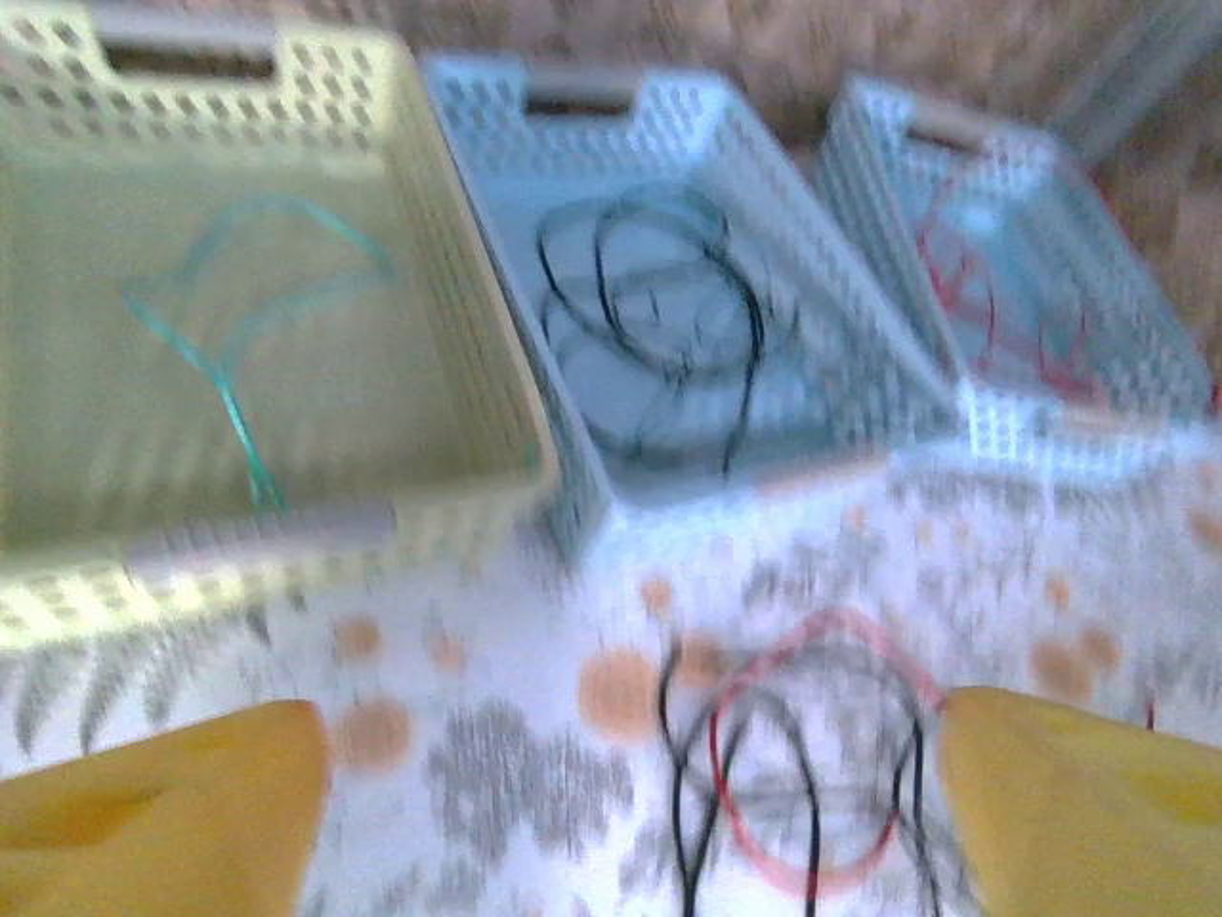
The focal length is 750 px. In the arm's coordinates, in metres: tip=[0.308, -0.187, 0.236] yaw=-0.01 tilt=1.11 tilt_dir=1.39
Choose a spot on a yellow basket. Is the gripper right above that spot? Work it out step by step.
Yellow basket: at (392, 400)
Where the gripper would land: (436, 904)
Gap right in the image: about -0.052 m
Gap up in the image: about 0.213 m
Image right, in the arm's axes = (cos(yaw), sin(yaw)) = (cos(-0.01), sin(-0.01)) = (1.000, -0.010)
Image up, in the arm's axes = (-sin(yaw), cos(yaw)) = (0.010, 1.000)
Move = gap right * image right + gap up * image up = -0.052 * (1.000, -0.010) + 0.213 * (0.010, 1.000) = (-0.050, 0.214) m
New position = tip + move = (0.308, -0.187) + (-0.050, 0.214) = (0.258, 0.027) m
Distance to move = sqrt((-0.050)^2 + 0.214^2) = 0.220 m
Lined up (within 0.02 m)? 0.220 >= 0.02, so no
